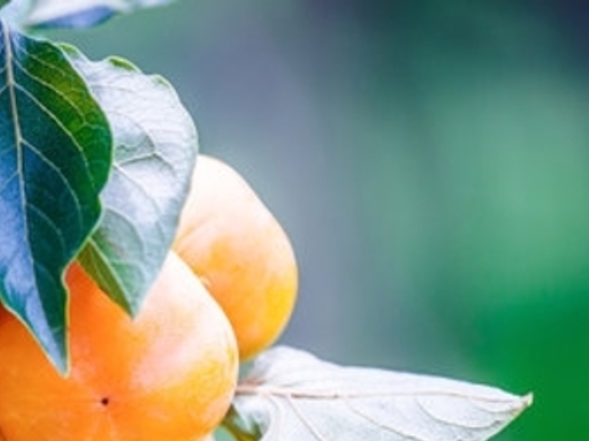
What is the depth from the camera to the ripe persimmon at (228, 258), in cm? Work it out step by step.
Opposite edges: (193, 172), (286, 327)
Actual size across the view ~ 5.0 cm
Size in the image = sqrt((286 - 193)**2 + (327 - 172)**2) = 181 px
Focal length ~ 4780 px
Depth = focal length * actual size / size in the image = 4780 * 5.0 / 181 = 132.0 cm
